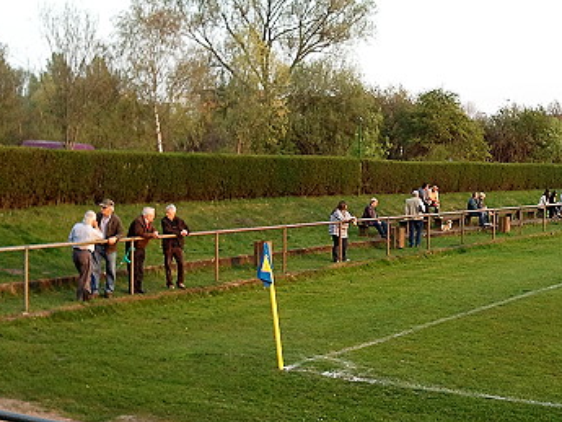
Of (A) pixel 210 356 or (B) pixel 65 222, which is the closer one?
(A) pixel 210 356

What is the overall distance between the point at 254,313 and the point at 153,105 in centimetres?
3368

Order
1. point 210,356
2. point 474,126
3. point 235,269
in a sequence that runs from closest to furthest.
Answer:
point 210,356
point 235,269
point 474,126

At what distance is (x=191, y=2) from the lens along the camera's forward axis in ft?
185

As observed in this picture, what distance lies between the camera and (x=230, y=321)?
15.5 m

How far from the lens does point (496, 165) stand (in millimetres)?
50994

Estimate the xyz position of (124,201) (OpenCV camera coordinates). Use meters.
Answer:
(-4.39, -0.27, 28.41)

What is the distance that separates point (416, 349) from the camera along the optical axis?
12.9 metres

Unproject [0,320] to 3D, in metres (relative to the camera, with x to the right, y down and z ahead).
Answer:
(-4.07, 1.60, 14.76)

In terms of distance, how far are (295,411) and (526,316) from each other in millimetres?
7002

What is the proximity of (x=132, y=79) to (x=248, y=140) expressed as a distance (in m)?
6.45

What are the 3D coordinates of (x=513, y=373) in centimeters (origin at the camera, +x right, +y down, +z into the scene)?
(270, 189, 1128)

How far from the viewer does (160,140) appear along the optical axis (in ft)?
157

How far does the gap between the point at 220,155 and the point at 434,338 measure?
18826 mm

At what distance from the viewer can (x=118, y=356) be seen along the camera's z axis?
12.7 metres

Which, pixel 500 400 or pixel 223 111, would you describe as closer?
pixel 500 400

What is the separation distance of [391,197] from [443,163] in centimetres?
621

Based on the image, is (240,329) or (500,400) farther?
(240,329)

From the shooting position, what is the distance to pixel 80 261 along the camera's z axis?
16696 mm

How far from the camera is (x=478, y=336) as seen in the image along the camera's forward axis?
1381 centimetres

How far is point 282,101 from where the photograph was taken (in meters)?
52.0

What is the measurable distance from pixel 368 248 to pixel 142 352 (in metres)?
15.1

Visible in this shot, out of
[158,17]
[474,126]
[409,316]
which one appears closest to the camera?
[409,316]
